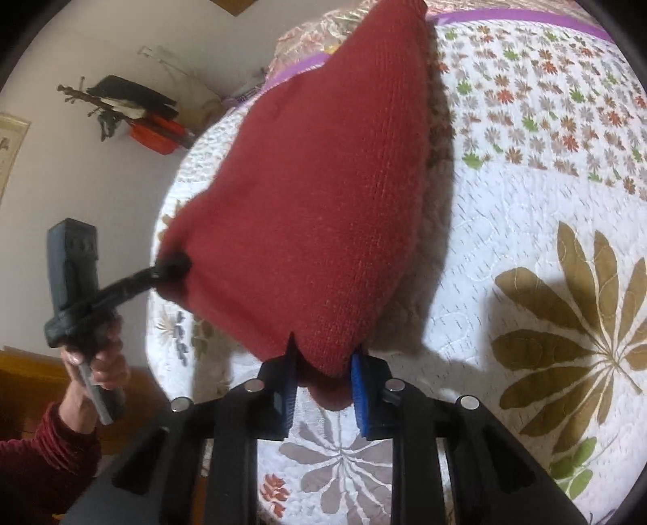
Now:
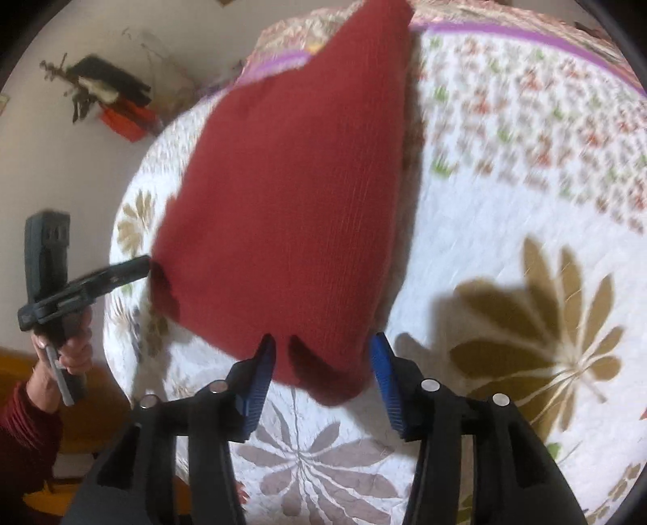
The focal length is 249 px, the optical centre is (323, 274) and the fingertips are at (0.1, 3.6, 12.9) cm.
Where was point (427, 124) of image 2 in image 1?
[454, 117]
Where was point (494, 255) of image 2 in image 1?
[530, 243]
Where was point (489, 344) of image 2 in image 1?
[529, 335]
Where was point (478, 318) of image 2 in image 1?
[517, 309]
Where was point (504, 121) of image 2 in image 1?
[528, 107]
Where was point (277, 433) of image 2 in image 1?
[320, 431]
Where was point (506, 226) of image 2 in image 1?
[540, 214]
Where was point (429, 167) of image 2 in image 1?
[461, 160]
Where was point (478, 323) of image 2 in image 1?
[517, 314]
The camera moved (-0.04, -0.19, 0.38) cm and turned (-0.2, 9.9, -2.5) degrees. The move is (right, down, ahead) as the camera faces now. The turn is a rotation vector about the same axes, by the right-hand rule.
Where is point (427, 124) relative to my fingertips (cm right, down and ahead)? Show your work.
Match in image 1: (454, 117)
Lens distortion: too large to triangulate
Estimated depth: about 14.9 cm
Right of the camera: about 7.7 cm
Down from the camera: about -11.2 cm
From the fingertips = (right, down, depth) - fingertips = (7.7, -11.2, 14.9) - (0.1, 3.6, 12.9) = (7.6, -14.8, 2.0) cm
Between the fingers? no
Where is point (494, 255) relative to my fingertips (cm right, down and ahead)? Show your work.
Match in image 1: (530, 243)
Lens distortion: too large to triangulate
Estimated depth: about 12.1 cm
Right of the camera: about 10.1 cm
Down from the camera: about -1.1 cm
From the fingertips = (right, down, depth) - fingertips = (10.1, -1.1, 12.1) - (0.1, 3.6, 12.9) = (10.0, -4.7, -0.8) cm
Between the fingers? no
